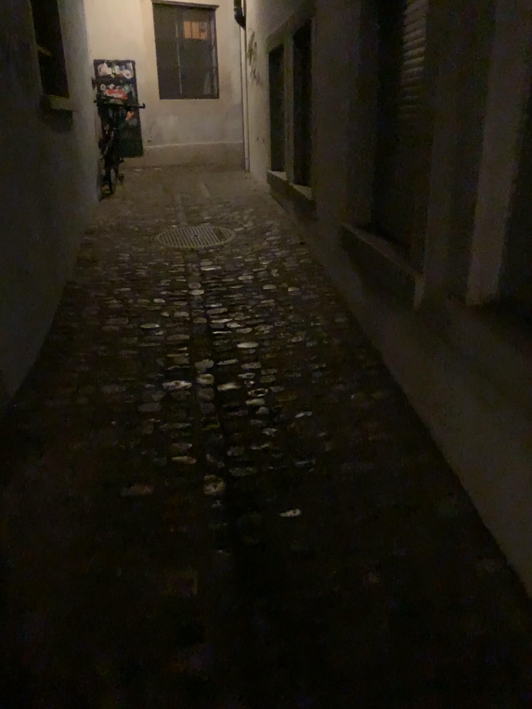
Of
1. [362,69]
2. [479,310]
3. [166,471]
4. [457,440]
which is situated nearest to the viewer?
[479,310]

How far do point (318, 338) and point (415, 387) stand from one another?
795mm

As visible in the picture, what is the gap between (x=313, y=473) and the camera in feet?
6.61

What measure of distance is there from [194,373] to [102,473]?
2.58 ft

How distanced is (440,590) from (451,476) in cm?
48

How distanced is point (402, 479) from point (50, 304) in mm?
2089

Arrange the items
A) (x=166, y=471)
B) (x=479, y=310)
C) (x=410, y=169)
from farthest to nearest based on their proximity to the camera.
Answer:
(x=410, y=169) > (x=166, y=471) > (x=479, y=310)

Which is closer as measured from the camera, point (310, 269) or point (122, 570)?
point (122, 570)

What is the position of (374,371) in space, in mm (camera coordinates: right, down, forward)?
(492, 110, 2631)

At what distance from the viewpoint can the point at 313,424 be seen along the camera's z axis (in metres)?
2.29

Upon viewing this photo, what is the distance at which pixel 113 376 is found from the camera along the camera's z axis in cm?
268

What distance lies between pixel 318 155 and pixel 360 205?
2.75ft

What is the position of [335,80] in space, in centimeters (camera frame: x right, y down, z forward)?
(39, -147, 321)

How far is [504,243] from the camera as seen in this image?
1705 mm

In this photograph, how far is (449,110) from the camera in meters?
1.75

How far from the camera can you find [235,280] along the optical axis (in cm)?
388

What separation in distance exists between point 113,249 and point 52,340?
1708 millimetres

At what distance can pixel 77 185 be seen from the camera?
492 cm

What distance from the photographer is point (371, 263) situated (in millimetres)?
2793

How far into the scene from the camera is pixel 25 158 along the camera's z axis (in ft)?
9.64

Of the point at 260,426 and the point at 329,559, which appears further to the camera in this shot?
the point at 260,426

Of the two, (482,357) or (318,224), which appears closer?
(482,357)

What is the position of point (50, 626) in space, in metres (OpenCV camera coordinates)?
(-0.54, 0.70, 1.47)
